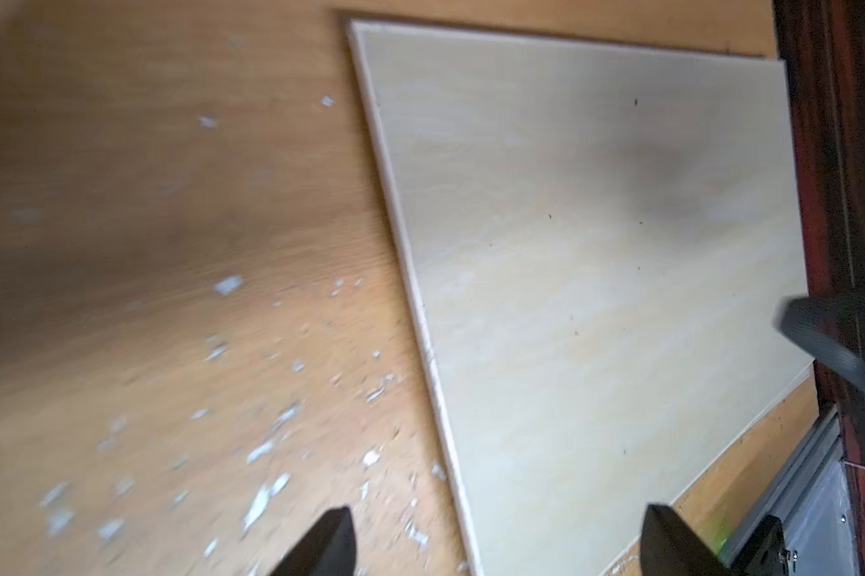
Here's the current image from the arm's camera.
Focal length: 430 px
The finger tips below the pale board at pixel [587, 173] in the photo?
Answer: Yes.
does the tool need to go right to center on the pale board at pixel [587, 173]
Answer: yes
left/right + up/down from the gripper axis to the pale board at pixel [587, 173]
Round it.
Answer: Right 2in; up 1in.
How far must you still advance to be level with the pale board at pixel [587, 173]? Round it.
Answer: Approx. 8in.
